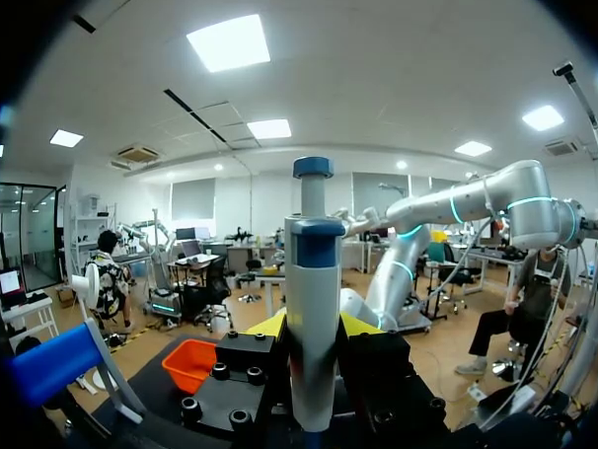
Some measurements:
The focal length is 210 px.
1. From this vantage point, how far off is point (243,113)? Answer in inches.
95.5in
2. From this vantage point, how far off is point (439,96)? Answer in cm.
164.8cm
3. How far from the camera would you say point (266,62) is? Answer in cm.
148.6cm
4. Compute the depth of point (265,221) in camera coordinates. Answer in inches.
201.3in
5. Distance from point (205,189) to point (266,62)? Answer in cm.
445.9cm
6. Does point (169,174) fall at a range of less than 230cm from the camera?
No
